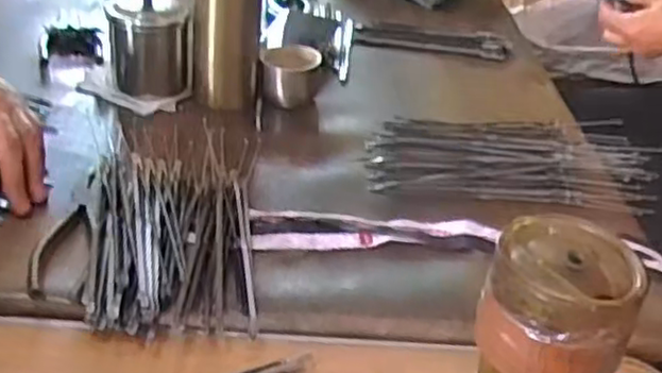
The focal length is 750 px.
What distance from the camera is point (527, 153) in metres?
0.693

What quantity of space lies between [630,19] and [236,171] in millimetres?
434

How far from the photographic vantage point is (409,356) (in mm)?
499

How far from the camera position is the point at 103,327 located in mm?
487

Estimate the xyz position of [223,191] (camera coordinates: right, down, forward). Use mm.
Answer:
(-89, 4, 613)

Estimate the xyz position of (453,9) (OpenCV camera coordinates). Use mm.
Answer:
(169, -246, 1056)

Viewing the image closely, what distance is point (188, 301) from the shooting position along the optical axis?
50.2 centimetres

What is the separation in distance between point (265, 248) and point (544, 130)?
329 millimetres

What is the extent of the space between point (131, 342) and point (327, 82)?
1.405ft

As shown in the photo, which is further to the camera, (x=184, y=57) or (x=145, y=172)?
(x=184, y=57)

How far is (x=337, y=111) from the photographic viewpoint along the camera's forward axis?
2.553ft

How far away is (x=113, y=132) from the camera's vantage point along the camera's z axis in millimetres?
679

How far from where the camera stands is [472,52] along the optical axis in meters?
0.938

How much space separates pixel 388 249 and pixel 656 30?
0.384 meters

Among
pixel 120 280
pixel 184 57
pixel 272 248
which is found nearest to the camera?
pixel 120 280

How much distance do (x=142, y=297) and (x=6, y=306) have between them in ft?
0.293

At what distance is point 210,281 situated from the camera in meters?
0.527

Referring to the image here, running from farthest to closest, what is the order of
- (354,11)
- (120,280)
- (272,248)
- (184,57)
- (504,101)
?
(354,11)
(504,101)
(184,57)
(272,248)
(120,280)

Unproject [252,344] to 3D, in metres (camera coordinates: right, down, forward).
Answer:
(-0.053, 0.107, 0.498)

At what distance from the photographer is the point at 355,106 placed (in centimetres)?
79.1

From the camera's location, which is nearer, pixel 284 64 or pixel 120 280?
pixel 120 280

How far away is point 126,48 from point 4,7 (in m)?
0.274
